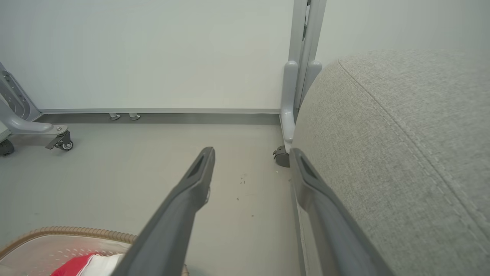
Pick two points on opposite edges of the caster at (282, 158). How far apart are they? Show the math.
Actual size ≈ 5.9 cm
Edges: (278, 148), (286, 167)
Size in pixels = √((286 − 278)² + (167 − 148)²) = 21 px
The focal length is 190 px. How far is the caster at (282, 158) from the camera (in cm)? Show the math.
Distance = focal length × actual size ÷ size in pixels = 190 × 5.9 ÷ 21 = 53.4 cm
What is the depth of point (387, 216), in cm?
12.2
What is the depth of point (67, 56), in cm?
55.8
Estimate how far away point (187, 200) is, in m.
0.077
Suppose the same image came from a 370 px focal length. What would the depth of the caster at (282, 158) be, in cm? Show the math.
Distance = focal length × actual size ÷ size in pixels = 370 × 5.9 ÷ 21 = 104.0 cm
